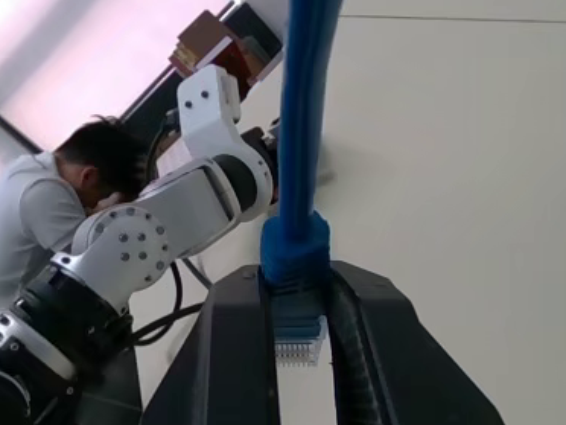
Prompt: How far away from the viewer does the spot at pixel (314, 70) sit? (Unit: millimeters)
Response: 66

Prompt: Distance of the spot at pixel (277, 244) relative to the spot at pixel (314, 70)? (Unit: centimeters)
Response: 3.1

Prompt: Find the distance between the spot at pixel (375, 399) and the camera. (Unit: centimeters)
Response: 6.5

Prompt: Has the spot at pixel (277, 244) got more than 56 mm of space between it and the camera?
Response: yes

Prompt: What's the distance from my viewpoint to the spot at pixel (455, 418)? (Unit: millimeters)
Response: 63

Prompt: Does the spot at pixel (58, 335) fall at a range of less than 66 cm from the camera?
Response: yes

